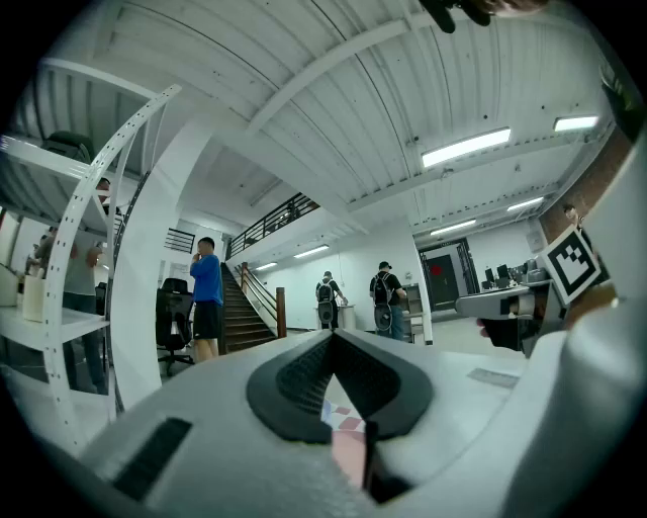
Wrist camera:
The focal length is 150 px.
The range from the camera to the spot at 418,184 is 1.99 m.
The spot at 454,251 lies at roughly 5.97 m from the camera.
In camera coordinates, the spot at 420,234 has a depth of 3.84 m.
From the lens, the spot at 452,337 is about 2.40 m away.
